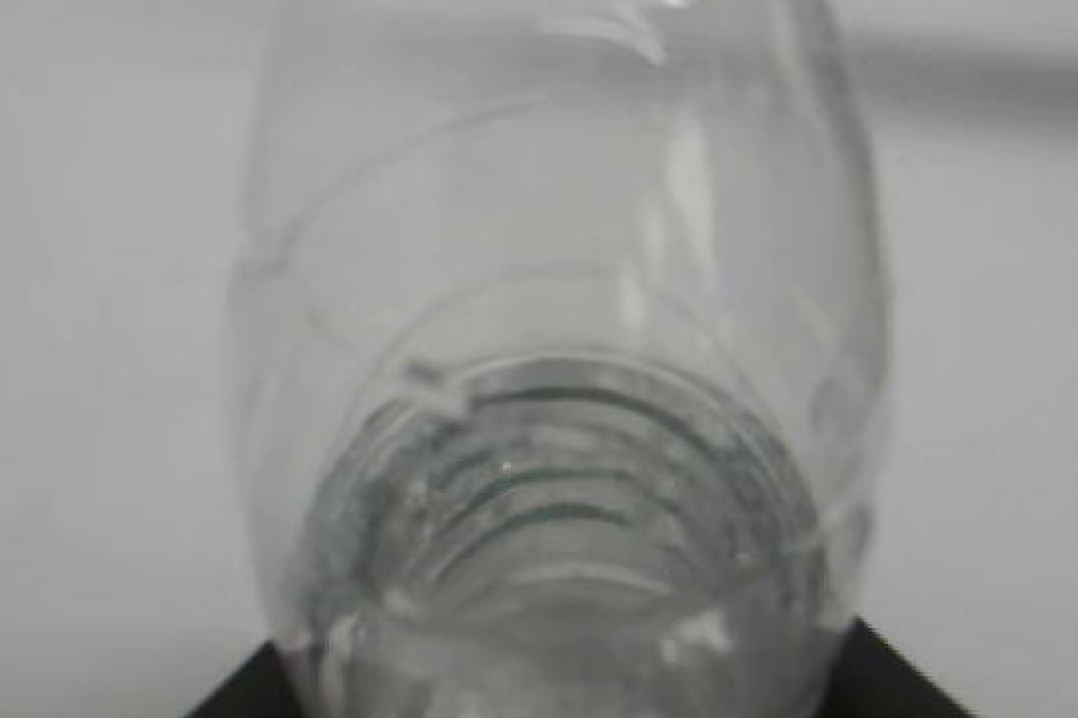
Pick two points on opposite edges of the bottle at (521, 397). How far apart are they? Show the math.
Physical span ≈ 15.6 cm
Edge pixels: (235, 397), (882, 397)
Span in the image = 882 - 235 = 647 px
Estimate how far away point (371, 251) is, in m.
0.288
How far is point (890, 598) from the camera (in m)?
0.190
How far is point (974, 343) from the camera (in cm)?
24.5
